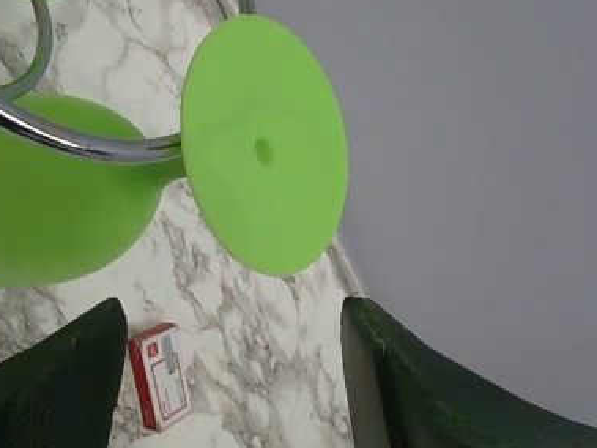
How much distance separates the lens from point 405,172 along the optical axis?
0.618 m

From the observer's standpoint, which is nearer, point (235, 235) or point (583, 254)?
point (235, 235)

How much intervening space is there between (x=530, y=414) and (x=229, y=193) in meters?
0.102

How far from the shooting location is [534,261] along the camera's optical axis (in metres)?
0.621

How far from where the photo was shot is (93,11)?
1.394 feet

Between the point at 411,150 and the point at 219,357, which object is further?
the point at 411,150

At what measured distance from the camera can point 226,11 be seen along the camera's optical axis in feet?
1.822

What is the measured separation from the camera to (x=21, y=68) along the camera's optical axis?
0.375m

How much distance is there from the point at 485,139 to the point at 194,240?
0.272 metres

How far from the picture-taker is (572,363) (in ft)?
2.256

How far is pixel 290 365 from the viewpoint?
601mm

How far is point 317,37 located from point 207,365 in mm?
304

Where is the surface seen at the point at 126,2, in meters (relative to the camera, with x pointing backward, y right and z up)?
(-0.451, -0.127, 0.164)

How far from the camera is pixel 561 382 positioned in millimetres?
713

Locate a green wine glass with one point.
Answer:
[22,204]

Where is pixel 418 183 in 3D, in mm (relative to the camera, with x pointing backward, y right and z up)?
(-620, 118, 40)

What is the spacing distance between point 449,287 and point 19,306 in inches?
18.53

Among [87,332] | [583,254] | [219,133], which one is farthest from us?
[583,254]
